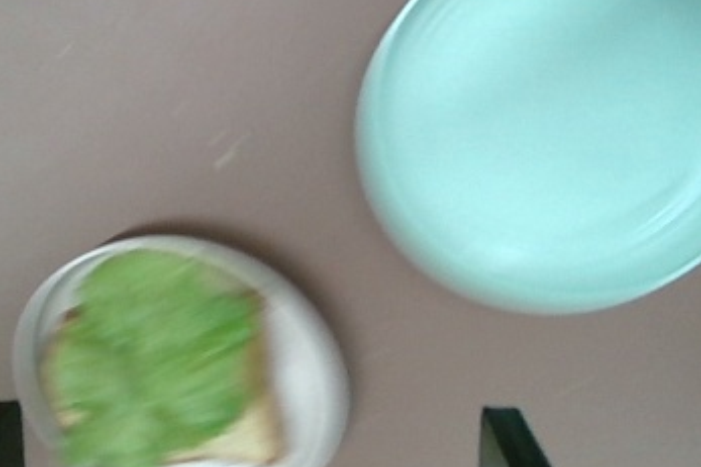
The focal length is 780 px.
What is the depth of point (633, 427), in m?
0.46
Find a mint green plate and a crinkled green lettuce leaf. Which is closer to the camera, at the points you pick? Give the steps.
Mint green plate: at (578, 110), depth ≈ 39.9 cm
Crinkled green lettuce leaf: at (148, 362), depth ≈ 47.5 cm
Compare the depths: 39.9 < 47.5
Closer to the camera: mint green plate
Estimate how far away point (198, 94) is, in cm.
43.6
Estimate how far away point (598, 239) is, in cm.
41.8
